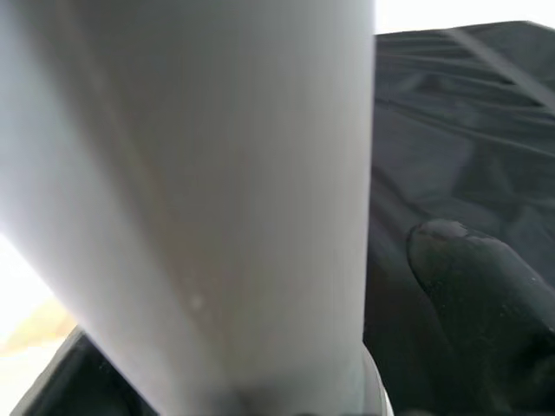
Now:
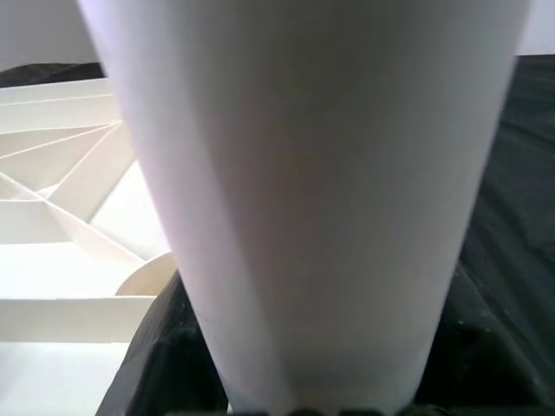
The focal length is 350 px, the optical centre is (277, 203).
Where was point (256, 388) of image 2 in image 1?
out of view
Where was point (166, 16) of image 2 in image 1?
out of view
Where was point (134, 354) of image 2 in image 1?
on the gripper
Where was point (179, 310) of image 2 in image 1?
on the gripper
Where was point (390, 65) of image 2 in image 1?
out of view
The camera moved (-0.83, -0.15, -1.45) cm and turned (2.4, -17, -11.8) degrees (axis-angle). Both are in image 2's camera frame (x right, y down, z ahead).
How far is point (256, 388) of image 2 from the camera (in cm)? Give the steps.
Match in image 1: out of view, so can't triangulate
Depth ~ 6.1 cm
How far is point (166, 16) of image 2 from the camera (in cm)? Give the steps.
Match in image 1: out of view, so can't triangulate
Depth ~ 3.9 cm
